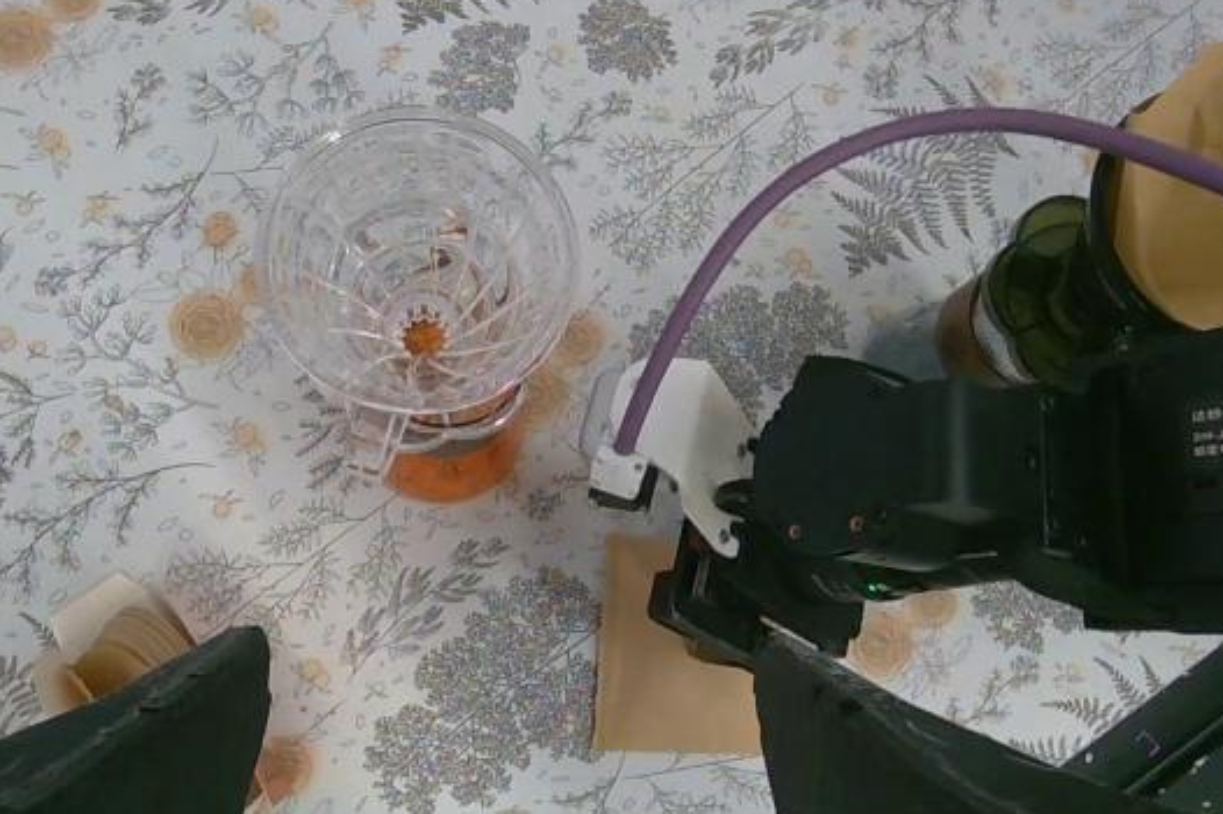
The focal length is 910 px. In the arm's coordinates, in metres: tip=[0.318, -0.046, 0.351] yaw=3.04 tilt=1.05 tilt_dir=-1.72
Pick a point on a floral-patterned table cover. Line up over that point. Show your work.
Floral-patterned table cover: at (36, 396)
Going straight down, the gripper lands at: (458, 684)
Gap right in the picture ≈ -0.229 m
Gap up in the picture ≈ 0.149 m
Picture right, in the arm's axes = (cos(yaw), sin(yaw)) = (cos(3.04), sin(3.04)) = (-0.995, 0.101)
Picture up, in the arm's axes = (-sin(yaw), cos(yaw)) = (-0.101, -0.995)
Move = gap right * picture right + gap up * picture up = -0.229 * (-0.995, 0.101) + 0.149 * (-0.101, -0.995) = (0.213, -0.171) m
Goal = tip + move = (0.318, -0.046) + (0.213, -0.171) = (0.531, -0.217) m
Distance to move = sqrt(0.213^2 + (-0.171)^2) = 0.273 m
Already lined up (within 0.02 m)? 0.273 >= 0.02, so no
